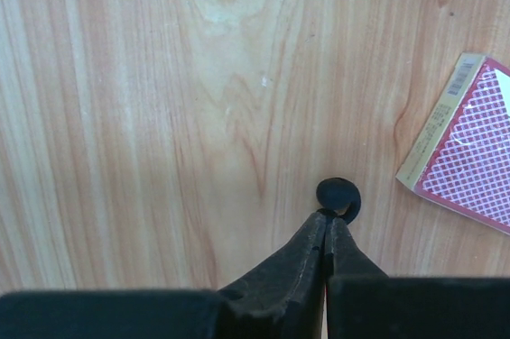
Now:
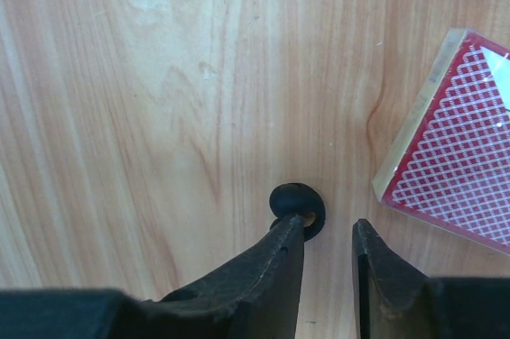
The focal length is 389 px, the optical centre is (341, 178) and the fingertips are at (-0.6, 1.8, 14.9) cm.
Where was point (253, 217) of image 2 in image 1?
[292, 210]
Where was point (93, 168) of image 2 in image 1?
[146, 166]
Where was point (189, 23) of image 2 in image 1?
[253, 37]
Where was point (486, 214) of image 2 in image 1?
[489, 198]
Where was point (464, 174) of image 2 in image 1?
[476, 167]
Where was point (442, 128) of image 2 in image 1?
[463, 130]
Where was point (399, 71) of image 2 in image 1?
[422, 85]
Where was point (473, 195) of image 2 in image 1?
[481, 183]
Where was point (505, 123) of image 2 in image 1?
[507, 127]
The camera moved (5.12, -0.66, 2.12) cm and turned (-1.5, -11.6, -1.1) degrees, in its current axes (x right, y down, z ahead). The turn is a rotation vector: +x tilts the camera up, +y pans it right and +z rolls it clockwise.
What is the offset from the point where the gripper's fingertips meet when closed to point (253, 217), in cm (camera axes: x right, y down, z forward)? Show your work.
Match in image 1: (292, 210)
Lens distortion: small
Without the rotation = (292, 210) rotated by (1.5, 11.6, 1.1) degrees = (371, 199)
Disparity in x = 371 - 253 = 118 px
Pixels from centre = 371 - 341 = 30 px
Depth = (focal length × move right - pixels from centre × move ahead) / disparity = (389 × 5.12 - 30 × 2.12) / 118 = (1991.68 - 63.6) / 118 = 1928.08 / 118 = 16.3 cm
Right of the camera = (x - centre x) × depth / focal length = (253 - 341) × 16.3 / 389 = -3.7 cm
Down from the camera = (y - centre y) × depth / focal length = (217 - 178) × 16.3 / 389 = 1.6 cm
Offset = (right, down, depth) - fingertips = (-3.7, 1.6, 16.3) - (-0.6, 1.8, 14.9) = (-3.1, -0.2, 1.4) cm
Between the fingers? maybe
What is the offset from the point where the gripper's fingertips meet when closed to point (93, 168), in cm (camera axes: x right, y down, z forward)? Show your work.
Match in image 1: (146, 166)
Lens distortion: small
Without the rotation = (146, 166) rotated by (1.5, 11.6, 1.1) degrees = (237, 154)
Disparity in x = 237 - 93 = 144 px
Pixels from centre = 237 - 341 = -104 px
Depth = (focal length × move right - pixels from centre × move ahead) / disparity = (389 × 5.12 - (-104) × 2.12) / 144 = (1991.68 - (-220.48)) / 144 = 2212.16 / 144 = 15.4 cm
Right of the camera = (x - centre x) × depth / focal length = (93 - 341) × 15.4 / 389 = -9.8 cm
Down from the camera = (y - centre y) × depth / focal length = (168 - 178) × 15.4 / 389 = -0.4 cm
Offset = (right, down, depth) - fingertips = (-9.8, -0.4, 15.4) - (-0.6, 1.8, 14.9) = (-9.2, -2.2, 0.5) cm
Between the fingers? no
